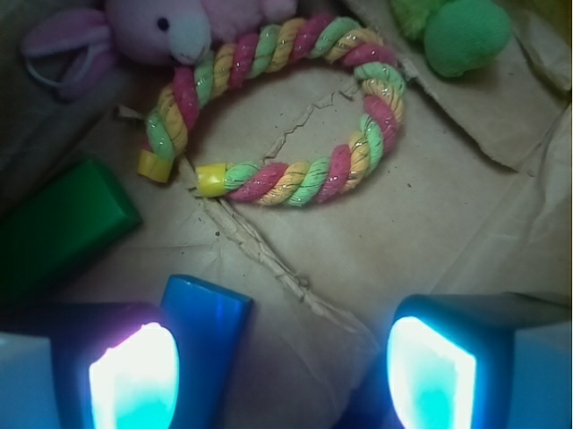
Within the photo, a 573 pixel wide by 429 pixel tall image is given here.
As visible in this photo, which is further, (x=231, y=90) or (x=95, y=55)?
(x=231, y=90)

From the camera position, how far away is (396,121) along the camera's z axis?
139 mm

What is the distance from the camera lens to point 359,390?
0.120 m

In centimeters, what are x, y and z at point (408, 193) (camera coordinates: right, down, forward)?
(7.1, -1.3, 15.1)

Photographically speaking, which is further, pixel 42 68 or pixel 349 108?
pixel 349 108

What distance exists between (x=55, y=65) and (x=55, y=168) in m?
0.046

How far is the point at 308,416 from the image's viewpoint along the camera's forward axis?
0.123 m

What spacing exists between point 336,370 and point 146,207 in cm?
11.6

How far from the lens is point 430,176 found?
0.501 feet

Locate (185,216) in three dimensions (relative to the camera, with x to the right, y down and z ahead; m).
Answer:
(-0.042, -0.001, 0.144)

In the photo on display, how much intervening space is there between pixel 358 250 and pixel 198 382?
0.092 meters

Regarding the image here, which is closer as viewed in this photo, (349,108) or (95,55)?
(95,55)

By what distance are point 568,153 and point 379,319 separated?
0.132 metres

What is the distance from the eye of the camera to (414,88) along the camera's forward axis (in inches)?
6.22

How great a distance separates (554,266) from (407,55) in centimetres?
12.9

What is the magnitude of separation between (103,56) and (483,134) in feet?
0.618

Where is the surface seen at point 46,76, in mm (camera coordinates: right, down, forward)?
(-98, -62, 118)

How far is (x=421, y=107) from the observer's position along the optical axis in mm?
158

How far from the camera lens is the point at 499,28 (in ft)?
0.385

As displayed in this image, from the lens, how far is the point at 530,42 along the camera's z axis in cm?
14.9

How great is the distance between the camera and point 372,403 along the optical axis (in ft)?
0.389
